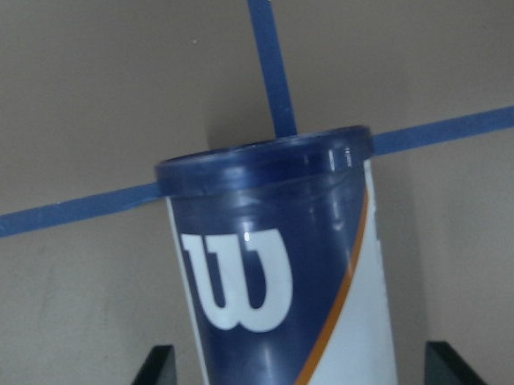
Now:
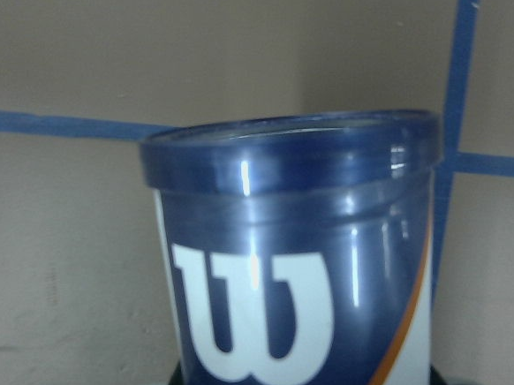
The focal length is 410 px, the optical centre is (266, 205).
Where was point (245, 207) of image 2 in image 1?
moved
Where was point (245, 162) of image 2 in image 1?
moved
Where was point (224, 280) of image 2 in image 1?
moved
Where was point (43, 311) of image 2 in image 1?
out of view
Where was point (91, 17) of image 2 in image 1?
out of view
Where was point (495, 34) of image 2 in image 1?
[293, 20]
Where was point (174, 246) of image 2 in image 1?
moved
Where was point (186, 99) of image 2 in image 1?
[4, 185]
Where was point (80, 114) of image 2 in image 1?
out of view
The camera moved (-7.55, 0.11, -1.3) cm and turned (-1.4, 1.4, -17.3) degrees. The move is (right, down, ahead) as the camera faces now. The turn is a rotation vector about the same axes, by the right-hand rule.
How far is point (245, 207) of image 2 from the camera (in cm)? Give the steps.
In image 1: it moved, so can't triangulate
Depth by eye ≈ 10.6 cm
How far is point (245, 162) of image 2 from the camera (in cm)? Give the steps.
In image 1: it moved, so can't triangulate
Depth by eye ≈ 10.4 cm
